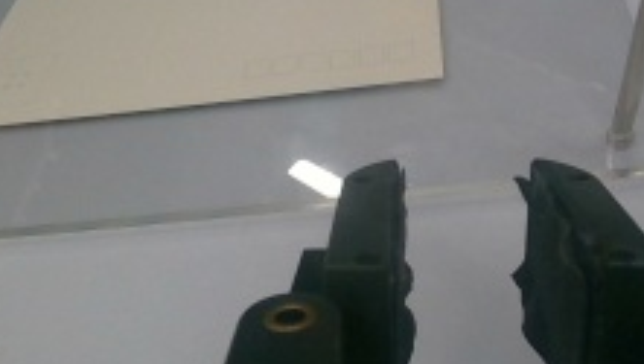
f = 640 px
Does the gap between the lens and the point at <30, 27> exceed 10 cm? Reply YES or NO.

YES

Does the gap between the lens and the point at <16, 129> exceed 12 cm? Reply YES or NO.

YES

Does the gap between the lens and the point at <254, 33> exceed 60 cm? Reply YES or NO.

NO

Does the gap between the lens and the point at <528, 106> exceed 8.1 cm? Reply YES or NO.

YES

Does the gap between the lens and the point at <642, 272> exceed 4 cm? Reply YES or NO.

YES

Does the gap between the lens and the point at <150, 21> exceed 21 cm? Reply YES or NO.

YES

